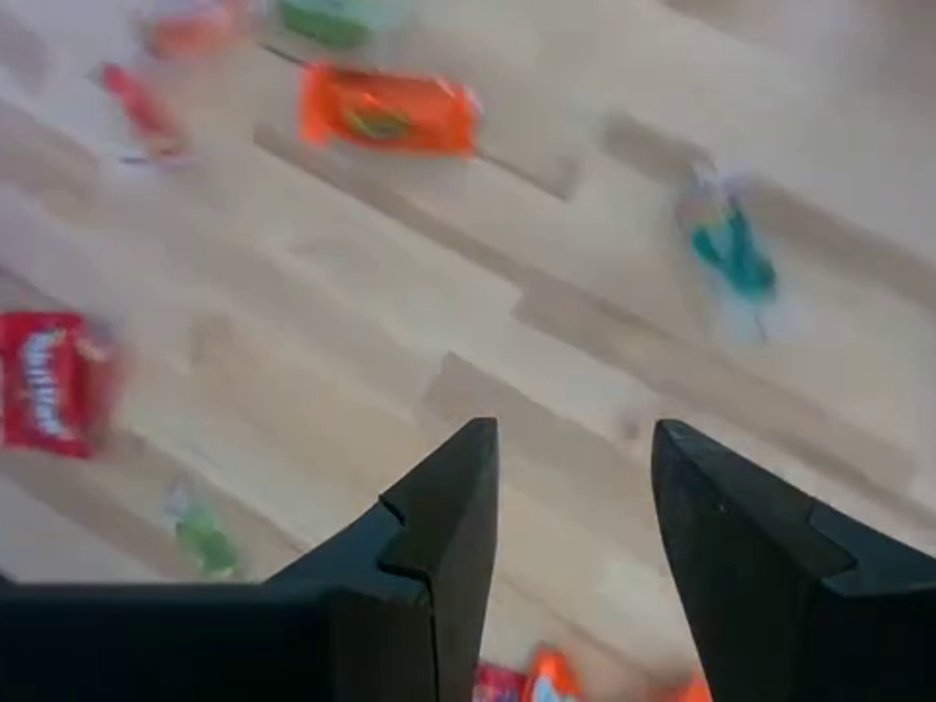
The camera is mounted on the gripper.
Question: What's the approach-axis offset to the orange packet at column 402, row 114 from the fingertips (centimeters)?
Answer: ~19.4 cm

Question: To point the jaws dead-on at the orange packet at column 402, row 114, how much should they move horizontally and vertically in the gripper frame (centimeters)?
Answer: 6.5 cm left, 5.4 cm up

